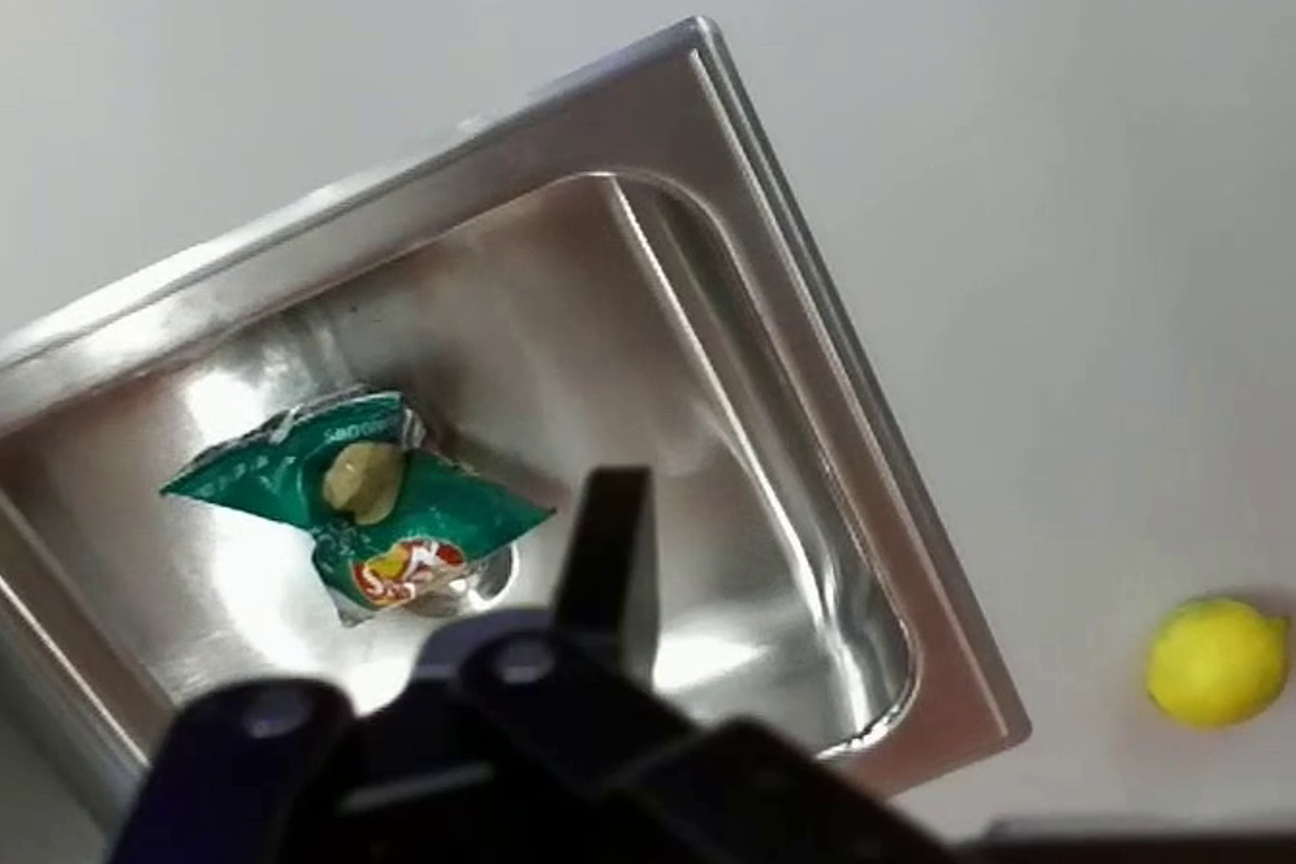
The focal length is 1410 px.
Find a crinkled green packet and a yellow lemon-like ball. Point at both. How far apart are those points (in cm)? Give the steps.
Crinkled green packet: at (452, 517), depth ~ 64.9 cm
Yellow lemon-like ball: at (1214, 675), depth ~ 60.8 cm
Offset in the image plane ~ 34.4 cm
Depth offset = 64.9 - 60.8 = 4.1 cm
Total distance = sqrt(offset in the image plane**2 + depth offset**2) = sqrt(34.4**2 + 4.1**2) = 34.6 cm
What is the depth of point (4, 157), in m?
0.513
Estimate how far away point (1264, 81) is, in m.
0.546
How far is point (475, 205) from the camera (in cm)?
53.3
